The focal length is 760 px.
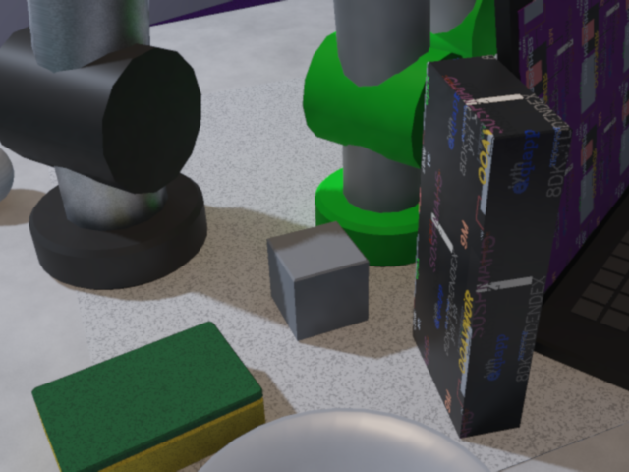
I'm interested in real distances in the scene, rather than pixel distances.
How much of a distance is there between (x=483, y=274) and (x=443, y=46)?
403 mm

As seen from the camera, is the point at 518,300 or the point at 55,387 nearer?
the point at 518,300

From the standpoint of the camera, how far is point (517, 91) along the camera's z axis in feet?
1.154

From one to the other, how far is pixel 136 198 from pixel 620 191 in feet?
1.183

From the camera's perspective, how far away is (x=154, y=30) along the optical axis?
98.3 centimetres

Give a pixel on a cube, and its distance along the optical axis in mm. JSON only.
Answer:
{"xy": [318, 279], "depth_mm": 467}

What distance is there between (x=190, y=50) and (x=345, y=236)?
509mm

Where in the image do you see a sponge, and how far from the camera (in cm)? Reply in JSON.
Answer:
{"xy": [151, 406], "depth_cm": 40.4}

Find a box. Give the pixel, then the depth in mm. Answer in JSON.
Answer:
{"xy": [484, 237], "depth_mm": 343}

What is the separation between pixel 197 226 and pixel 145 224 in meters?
0.037

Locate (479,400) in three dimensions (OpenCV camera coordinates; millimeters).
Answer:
(87, 87, 405)

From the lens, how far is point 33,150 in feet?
1.679

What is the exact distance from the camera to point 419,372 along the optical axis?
18.25 inches

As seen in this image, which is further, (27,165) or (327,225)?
(27,165)

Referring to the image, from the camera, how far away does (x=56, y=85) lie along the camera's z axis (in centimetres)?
47.9

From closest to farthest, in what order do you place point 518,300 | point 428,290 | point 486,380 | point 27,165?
point 518,300 → point 486,380 → point 428,290 → point 27,165

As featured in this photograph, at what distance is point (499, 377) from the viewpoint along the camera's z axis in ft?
1.305

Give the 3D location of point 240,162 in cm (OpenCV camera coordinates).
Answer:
(-6.6, -6.6, 68.7)

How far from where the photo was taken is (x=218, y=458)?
389 millimetres

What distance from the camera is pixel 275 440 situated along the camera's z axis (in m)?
0.402
